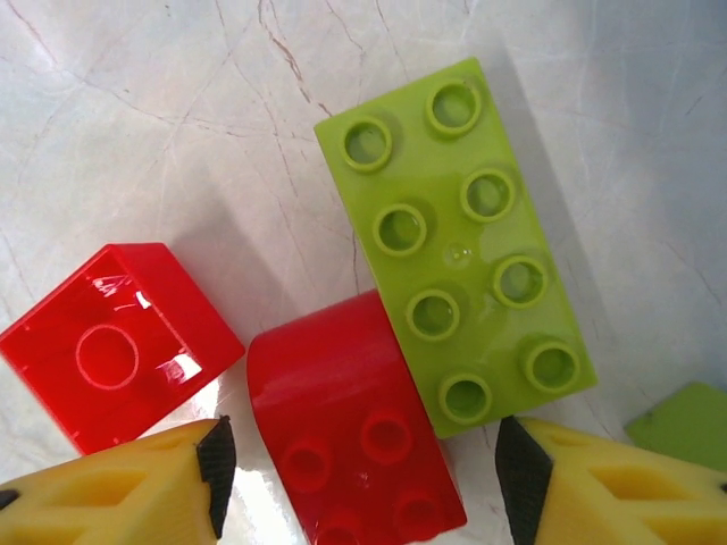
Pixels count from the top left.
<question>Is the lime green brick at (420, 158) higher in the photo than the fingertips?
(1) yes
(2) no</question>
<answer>1</answer>
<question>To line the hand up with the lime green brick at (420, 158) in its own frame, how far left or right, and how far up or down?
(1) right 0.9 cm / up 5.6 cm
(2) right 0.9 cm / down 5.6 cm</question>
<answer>1</answer>
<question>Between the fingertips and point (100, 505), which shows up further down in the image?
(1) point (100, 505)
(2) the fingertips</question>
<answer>1</answer>
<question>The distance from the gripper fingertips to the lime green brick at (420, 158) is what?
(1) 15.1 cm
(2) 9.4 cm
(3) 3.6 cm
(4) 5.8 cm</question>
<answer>4</answer>
